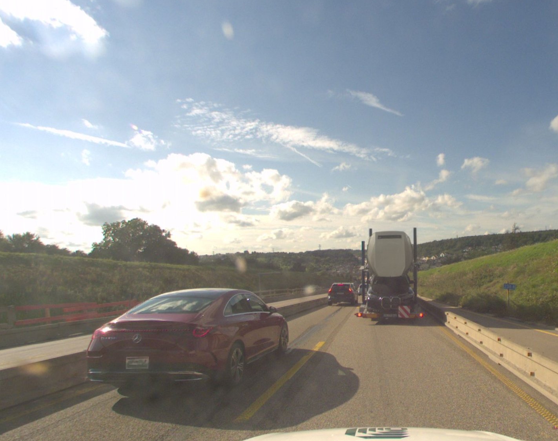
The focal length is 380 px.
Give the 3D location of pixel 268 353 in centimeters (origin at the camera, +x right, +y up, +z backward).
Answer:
(-18, -252, -729)

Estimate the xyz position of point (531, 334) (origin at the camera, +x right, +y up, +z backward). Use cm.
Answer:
(706, -306, -907)

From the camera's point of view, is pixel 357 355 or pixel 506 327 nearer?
pixel 357 355

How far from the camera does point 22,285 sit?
57332mm

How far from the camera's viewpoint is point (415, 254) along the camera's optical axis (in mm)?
13829

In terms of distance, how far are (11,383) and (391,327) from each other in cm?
977

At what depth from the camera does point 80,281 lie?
67.5 metres

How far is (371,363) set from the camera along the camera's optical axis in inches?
263

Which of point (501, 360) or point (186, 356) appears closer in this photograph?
point (186, 356)

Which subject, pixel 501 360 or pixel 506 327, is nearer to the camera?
pixel 501 360

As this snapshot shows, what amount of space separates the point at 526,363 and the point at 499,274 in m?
33.2

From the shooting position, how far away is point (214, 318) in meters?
5.62

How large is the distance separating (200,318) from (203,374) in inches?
30.0

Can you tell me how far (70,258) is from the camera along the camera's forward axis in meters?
74.6

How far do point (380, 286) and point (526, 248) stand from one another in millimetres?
40409

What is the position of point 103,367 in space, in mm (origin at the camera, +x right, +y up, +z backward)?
(-1890, -1643, -4647)

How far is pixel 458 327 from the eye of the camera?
10.1m

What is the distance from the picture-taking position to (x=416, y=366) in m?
6.06

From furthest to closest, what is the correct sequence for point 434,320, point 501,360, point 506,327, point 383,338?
point 434,320 → point 506,327 → point 383,338 → point 501,360

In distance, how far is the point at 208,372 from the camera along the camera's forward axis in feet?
16.1

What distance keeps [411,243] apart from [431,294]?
2320 centimetres

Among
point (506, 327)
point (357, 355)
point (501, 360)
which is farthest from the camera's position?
point (506, 327)

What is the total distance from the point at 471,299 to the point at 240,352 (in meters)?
18.0
